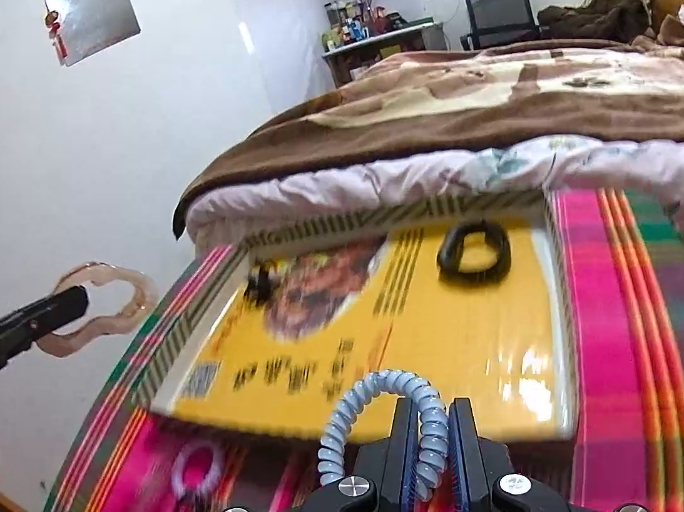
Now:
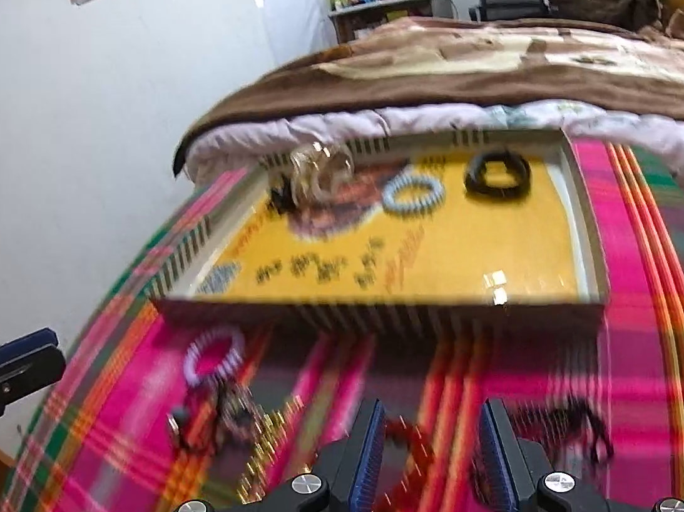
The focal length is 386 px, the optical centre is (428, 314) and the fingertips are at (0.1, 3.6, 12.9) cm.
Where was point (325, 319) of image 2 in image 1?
[294, 435]
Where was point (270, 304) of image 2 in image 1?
[244, 414]
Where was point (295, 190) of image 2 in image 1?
[272, 276]
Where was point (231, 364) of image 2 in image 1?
[212, 480]
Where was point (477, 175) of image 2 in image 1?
[450, 257]
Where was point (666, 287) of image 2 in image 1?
[658, 378]
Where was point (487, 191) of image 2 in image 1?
[461, 275]
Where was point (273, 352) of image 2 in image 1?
[249, 469]
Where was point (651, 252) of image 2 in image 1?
[643, 331]
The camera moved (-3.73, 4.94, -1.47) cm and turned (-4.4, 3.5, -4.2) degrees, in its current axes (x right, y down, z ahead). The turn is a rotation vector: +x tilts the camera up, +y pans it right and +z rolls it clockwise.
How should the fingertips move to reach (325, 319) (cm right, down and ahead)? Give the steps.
In image 1: (294, 435)
Lens distortion: too large to triangulate
Depth ~ 22.0 cm
Right of the camera = (x - centre x) * depth / focal length = (325 - 428) * 22.0 / 386 = -5.9 cm
Down from the camera = (y - centre y) * depth / focal length = (319 - 314) * 22.0 / 386 = 0.3 cm
From the fingertips = (right, down, depth) - fingertips = (-5.9, 0.3, 22.0) - (0.1, 3.6, 12.9) = (-6.0, -3.3, 9.1) cm
Would closing now pinch that exact spot? no
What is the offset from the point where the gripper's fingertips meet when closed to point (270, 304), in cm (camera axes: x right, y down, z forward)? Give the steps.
In image 1: (244, 414)
Lens distortion: too large to triangulate
Depth ~ 21.6 cm
Right of the camera ~ -9.4 cm
Down from the camera ~ -0.6 cm
From the fingertips = (right, down, depth) - fingertips = (-9.4, -0.6, 21.6) - (0.1, 3.6, 12.9) = (-9.5, -4.2, 8.7) cm
Would closing now pinch that exact spot? no
